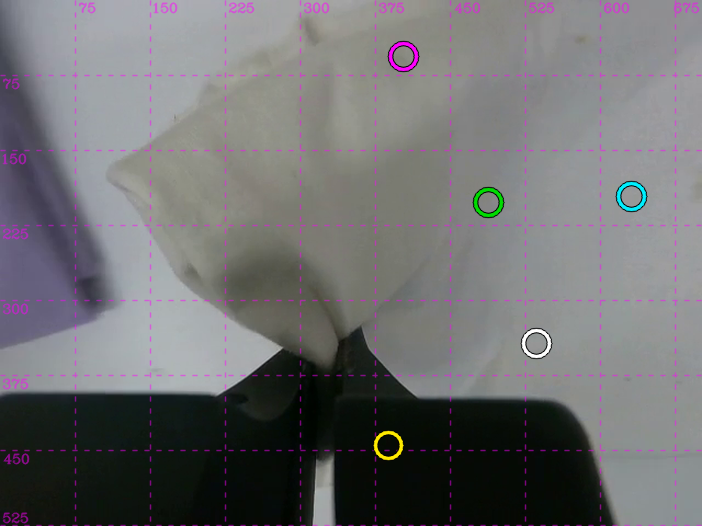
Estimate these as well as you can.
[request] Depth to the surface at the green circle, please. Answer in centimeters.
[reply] 19.4 cm
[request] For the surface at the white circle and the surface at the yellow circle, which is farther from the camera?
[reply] The surface at the white circle
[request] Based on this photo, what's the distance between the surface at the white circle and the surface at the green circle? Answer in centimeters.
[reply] 7.9 cm
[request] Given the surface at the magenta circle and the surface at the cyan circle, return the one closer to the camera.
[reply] The surface at the magenta circle
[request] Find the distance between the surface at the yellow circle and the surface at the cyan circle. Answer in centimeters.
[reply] 20.6 cm
